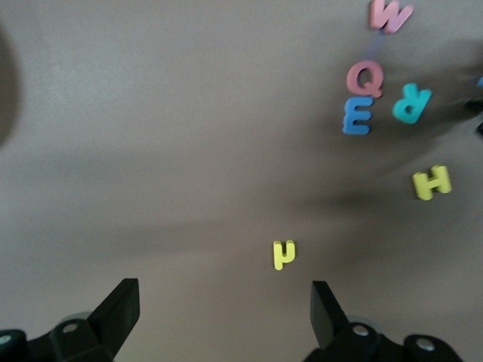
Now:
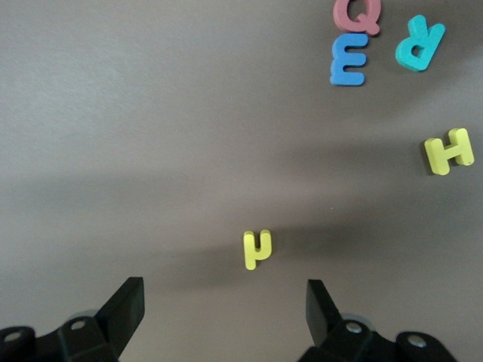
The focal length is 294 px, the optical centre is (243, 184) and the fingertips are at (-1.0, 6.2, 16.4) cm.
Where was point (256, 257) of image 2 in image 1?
[283, 261]
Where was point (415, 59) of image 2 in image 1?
[408, 115]
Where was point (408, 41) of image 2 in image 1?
[403, 101]
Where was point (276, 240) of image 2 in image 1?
[299, 248]
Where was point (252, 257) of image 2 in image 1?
[280, 260]
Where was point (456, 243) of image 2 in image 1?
[438, 250]
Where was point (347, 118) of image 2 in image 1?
[355, 157]
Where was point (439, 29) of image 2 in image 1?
[427, 93]
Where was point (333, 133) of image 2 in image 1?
[345, 168]
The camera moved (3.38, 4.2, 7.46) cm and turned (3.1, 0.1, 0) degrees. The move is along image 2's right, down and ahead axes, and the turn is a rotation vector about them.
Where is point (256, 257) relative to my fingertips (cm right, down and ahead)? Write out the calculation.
Match in image 1: (283, 261)
Lens distortion: small
With the camera's turn undone = (283, 261) rotated by (-3.1, -0.1, 0) degrees = (283, 278)
Parallax in x = 283 − 256 = 27 px
Pixels from centre = 283 − 243 = 40 px
Depth = (focal length × move right − pixels from centre × move ahead) ÷ parallax = (294 × 3.38 − 40 × 7.46) ÷ 27 = (993.72 − 298.4) ÷ 27 = 695.32 ÷ 27 = 25.8 cm
Right of the camera = (x − centre x) × depth ÷ focal length = (256 − 243) × 25.8 ÷ 294 = 1.1 cm
Down from the camera = (y − centre y) × depth ÷ focal length = (257 − 184) × 25.8 ÷ 294 = 6.4 cm
From the fingertips = (right, down, depth) − fingertips = (1.1, 6.4, 25.8) − (-1.0, 6.2, 16.4) = (2.1, 0.2, 9.4) cm
If I closed now, would that point be between the fingertips? no
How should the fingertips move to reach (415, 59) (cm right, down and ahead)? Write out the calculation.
Match in image 1: (408, 115)
Lens distortion: small
With the camera's turn undone = (408, 115) rotated by (-3.1, -0.1, 0) degrees = (406, 132)
Parallax in y = 132 − 59 = 73 px
Pixels from centre = 132 − 184 = -52 px
Depth = (focal length × move down − pixels from centre × move ahead) ÷ parallax = (294 × 4.2 − (-52) × 7.46) ÷ 73 = (1234.8 − (-387.92)) ÷ 73 = 1622.72 ÷ 73 = 22.2 cm
Right of the camera = (x − centre x) × depth ÷ focal length = (415 − 243) × 22.2 ÷ 294 = 13.0 cm
Down from the camera = (y − centre y) × depth ÷ focal length = (59 − 184) × 22.2 ÷ 294 = -9.4 cm
From the fingertips = (right, down, depth) − fingertips = (13.0, -9.4, 22.2) − (-1.0, 6.2, 16.4) = (14.0, -15.6, 5.8) cm
If I closed now, would that point be between the fingertips? no
